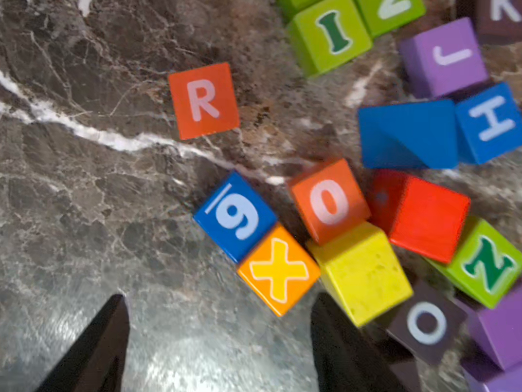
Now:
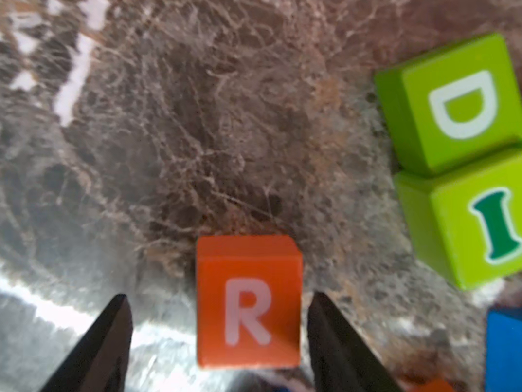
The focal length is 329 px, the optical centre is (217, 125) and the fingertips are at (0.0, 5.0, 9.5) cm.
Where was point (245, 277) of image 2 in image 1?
[197, 79]
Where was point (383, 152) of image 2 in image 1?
[277, 15]
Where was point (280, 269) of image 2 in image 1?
[218, 73]
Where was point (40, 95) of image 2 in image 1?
out of view
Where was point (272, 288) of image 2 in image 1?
[214, 84]
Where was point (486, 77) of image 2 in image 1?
out of view
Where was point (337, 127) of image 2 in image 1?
[248, 2]
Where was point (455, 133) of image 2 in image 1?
out of view
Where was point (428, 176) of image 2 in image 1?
[295, 12]
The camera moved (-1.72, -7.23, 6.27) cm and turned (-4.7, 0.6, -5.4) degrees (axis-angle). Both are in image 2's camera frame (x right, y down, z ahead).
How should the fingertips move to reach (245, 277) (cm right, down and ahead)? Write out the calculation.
In image 1: (197, 79)
Lens distortion: small
Without the rotation = (197, 79) rotated by (4.7, -0.6, 5.4) degrees = (199, 49)
Parallax in y = 49 - 277 = -228 px
Pixels from centre = 49 - 125 = -76 px
Depth = (focal length · move down - pixels from centre · move ahead) / parallax = (329 · (-7.23) - (-76) · 6.27) / (-228) = (-2378.67 - (-476.52)) / (-228) = -1902.15 / (-228) = 8.3 cm
Right of the camera ≈ 0.7 cm
Down from the camera ≈ 3.6 cm
From the fingertips = (right, down, depth) - fingertips = (0.7, 3.6, 8.3) - (0.0, 5.0, 9.5) = (0.7, -1.4, -1.2) cm
Is that point where the fingertips would close? no
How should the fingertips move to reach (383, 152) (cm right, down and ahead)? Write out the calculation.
In image 1: (277, 15)
Lens distortion: small
Without the rotation = (277, 15) rotated by (4.7, -0.6, 5.4) degrees = (287, -9)
Parallax in y = -9 - 152 = -161 px
Pixels from centre = -9 - 125 = -134 px
Depth = (focal length · move down - pixels from centre · move ahead) / parallax = (329 · (-7.23) - (-134) · 6.27) / (-161) = (-2378.67 - (-840.18)) / (-161) = -1538.49 / (-161) = 9.6 cm
Right of the camera = (x - centre x) · depth / focal length = (383 - 217) · 9.6 / 329 = 4.8 cm
Down from the camera = (y - centre y) · depth / focal length = (152 - 125) · 9.6 / 329 = 0.8 cm
From the fingertips = (right, down, depth) - fingertips = (4.8, 0.8, 9.6) - (0.0, 5.0, 9.5) = (4.8, -4.2, 0.1) cm
Is that point where the fingertips would close? no
